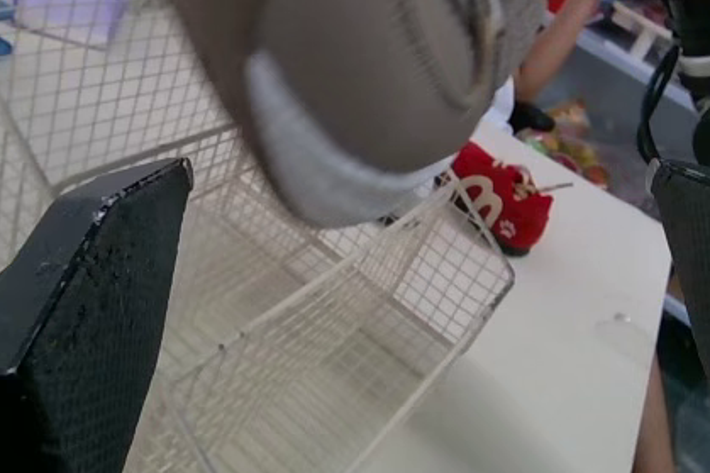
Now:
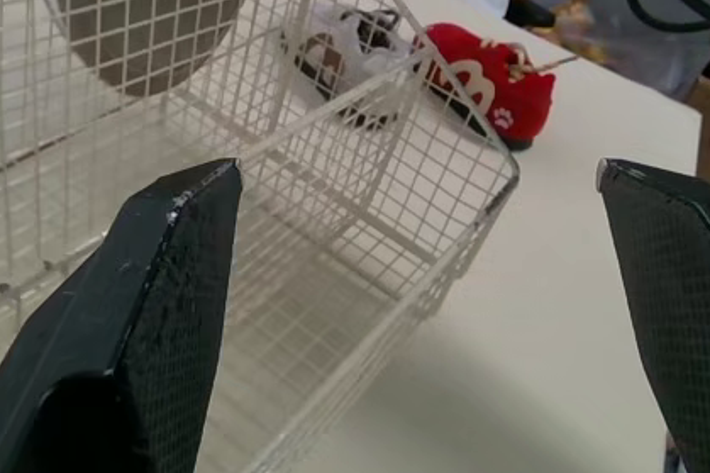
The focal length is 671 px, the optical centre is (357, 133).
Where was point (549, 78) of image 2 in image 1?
[548, 199]
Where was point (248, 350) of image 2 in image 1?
[301, 405]
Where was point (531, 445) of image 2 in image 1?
out of view
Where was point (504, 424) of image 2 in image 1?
out of view
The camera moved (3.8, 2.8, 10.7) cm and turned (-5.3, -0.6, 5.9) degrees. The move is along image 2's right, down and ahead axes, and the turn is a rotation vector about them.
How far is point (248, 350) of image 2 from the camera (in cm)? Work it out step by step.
Match in image 1: (301, 405)
Lens distortion: small
With the camera's turn undone = (301, 405) rotated by (5.3, 0.6, -5.9) degrees = (334, 339)
Disparity in x = 334 - 248 = 86 px
Pixels from centre = 334 - 357 = -23 px
Depth = (focal length · move right - pixels from centre · move ahead) / disparity = (671 · 3.8 - (-23) · 10.7) / 86 = (2549.8 - (-246.1)) / 86 = 2795.9 / 86 = 32.5 cm
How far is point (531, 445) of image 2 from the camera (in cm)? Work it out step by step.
Match in image 1: out of view, so can't triangulate
Depth ≈ 32.8 cm
